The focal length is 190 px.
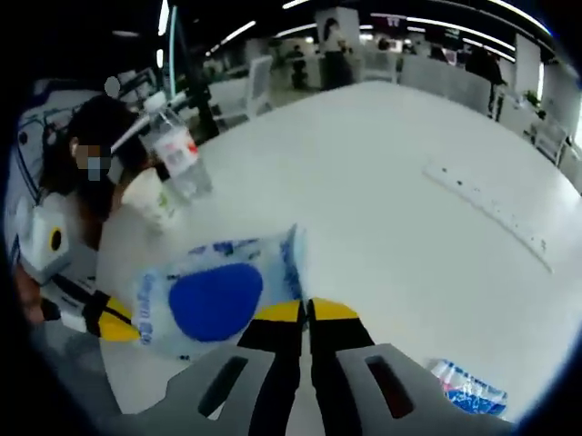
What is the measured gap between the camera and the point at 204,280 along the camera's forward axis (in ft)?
0.548

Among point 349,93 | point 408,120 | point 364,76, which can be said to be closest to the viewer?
point 408,120

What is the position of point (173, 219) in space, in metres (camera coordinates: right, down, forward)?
(-0.187, 0.009, 0.244)

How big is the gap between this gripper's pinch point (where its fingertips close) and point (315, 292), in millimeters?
33

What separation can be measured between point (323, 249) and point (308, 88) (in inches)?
160.67

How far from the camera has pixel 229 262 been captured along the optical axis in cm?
17.9

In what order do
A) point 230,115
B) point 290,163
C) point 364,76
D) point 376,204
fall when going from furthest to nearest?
point 364,76 > point 230,115 > point 290,163 > point 376,204

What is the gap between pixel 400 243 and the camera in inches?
6.80

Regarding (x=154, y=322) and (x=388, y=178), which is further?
(x=388, y=178)

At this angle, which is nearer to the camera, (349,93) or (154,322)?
(154,322)

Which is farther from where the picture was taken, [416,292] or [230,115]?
[230,115]

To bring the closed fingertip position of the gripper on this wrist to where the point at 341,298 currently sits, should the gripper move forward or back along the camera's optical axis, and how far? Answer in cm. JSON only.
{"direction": "forward", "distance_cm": 2.3}

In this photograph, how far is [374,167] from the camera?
0.257 meters

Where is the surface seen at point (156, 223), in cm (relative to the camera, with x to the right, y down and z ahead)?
(-20.6, 1.5, 22.4)

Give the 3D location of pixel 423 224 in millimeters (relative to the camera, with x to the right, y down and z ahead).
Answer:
(137, 12, 180)

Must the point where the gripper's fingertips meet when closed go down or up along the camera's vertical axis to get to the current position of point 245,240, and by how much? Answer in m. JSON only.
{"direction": "up", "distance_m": 0.026}

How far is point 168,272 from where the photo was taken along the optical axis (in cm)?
18.0

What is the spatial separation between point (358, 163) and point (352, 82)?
326.0 cm

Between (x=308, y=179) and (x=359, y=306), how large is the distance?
17.7cm

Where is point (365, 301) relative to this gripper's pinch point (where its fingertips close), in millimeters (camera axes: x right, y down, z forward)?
(45, 19, 17)

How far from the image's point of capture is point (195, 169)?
0.241 meters

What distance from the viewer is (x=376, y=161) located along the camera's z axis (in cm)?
26.6

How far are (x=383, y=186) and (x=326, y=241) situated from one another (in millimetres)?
108

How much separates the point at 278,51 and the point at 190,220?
4.477m

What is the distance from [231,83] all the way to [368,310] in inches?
83.29

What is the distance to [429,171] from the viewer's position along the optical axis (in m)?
0.233

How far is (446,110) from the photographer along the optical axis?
15.76 inches
